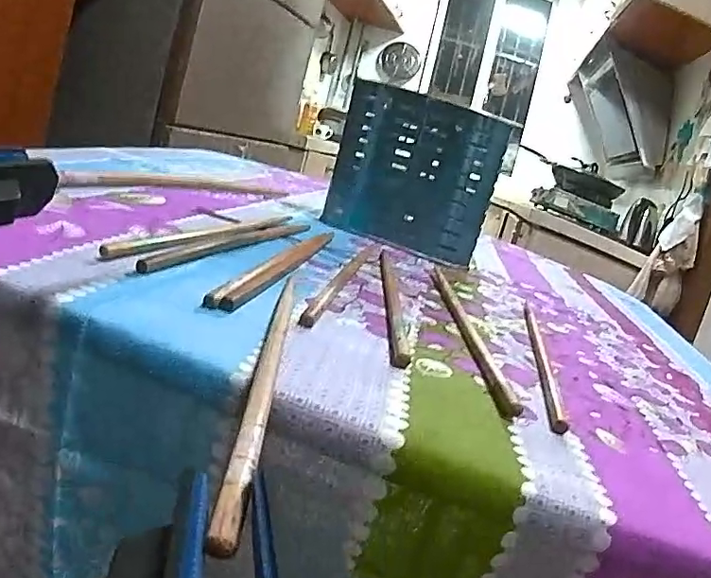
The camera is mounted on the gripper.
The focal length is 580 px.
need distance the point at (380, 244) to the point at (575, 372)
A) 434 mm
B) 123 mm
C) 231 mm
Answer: C
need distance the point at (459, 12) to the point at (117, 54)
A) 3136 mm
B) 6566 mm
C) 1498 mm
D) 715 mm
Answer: A
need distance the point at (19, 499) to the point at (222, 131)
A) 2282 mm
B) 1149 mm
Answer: B
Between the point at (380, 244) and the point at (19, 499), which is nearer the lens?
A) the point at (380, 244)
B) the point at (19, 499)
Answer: B
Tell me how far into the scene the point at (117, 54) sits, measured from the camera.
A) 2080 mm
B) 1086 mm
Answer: B
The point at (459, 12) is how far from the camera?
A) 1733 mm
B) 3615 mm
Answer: B
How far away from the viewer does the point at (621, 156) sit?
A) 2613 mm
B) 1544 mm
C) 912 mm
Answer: A
